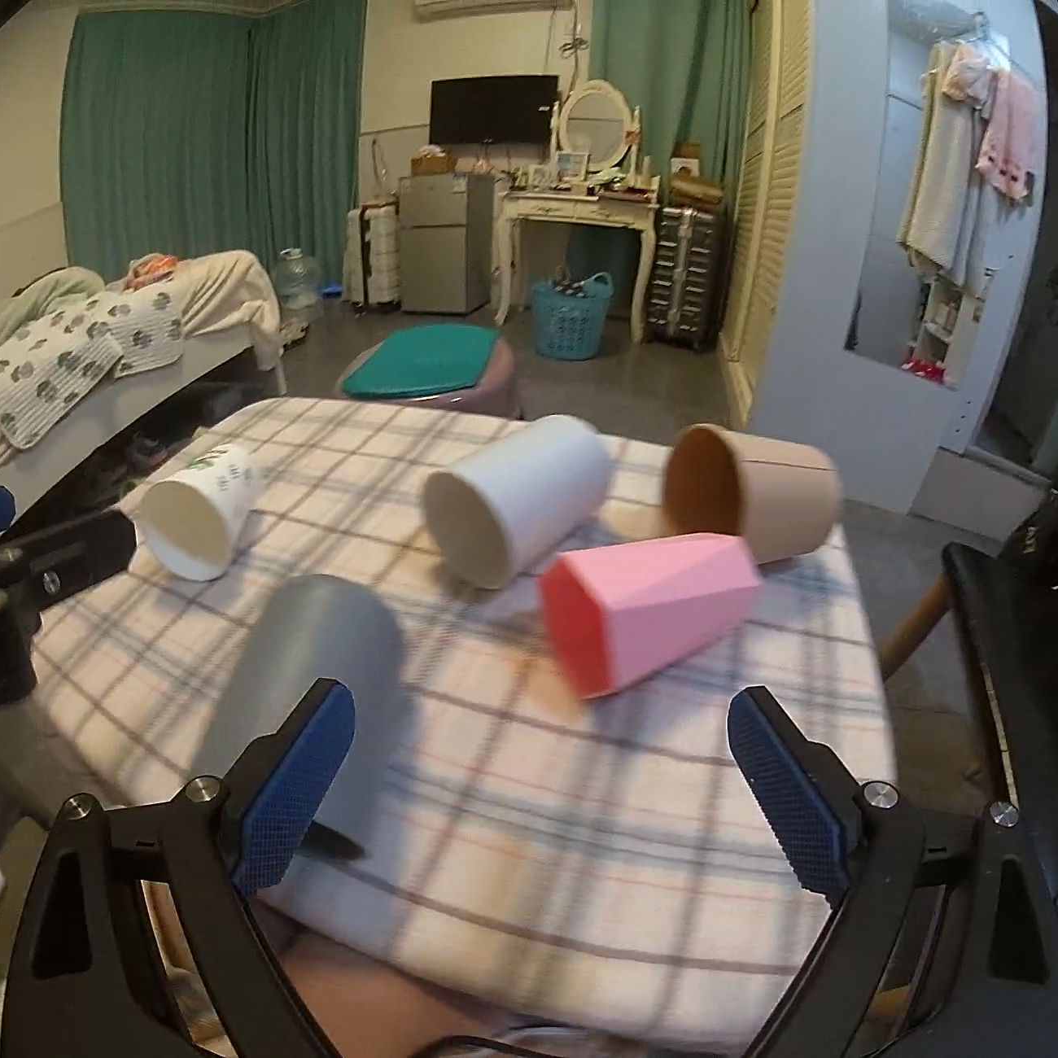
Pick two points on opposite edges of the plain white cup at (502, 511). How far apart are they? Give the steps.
Actual span ≈ 11.4 cm
Endpoints: (437, 547), (611, 453)
Apparent span = √((611 − 437)² + (547 − 453)²) = 198 px
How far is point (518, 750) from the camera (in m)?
0.20
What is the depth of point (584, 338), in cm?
194.7
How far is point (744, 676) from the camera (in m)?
0.24
